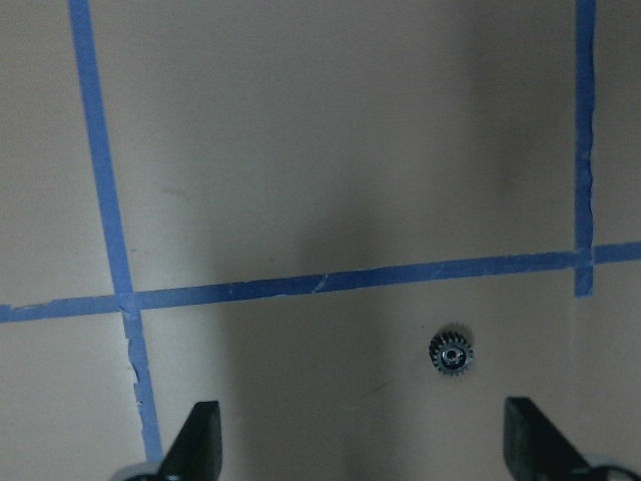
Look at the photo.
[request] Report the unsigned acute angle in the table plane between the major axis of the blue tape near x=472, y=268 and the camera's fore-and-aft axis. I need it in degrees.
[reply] 82
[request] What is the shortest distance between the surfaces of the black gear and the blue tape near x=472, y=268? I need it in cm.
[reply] 2.9
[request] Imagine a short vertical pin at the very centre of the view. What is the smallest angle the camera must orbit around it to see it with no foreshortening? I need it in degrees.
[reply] 80
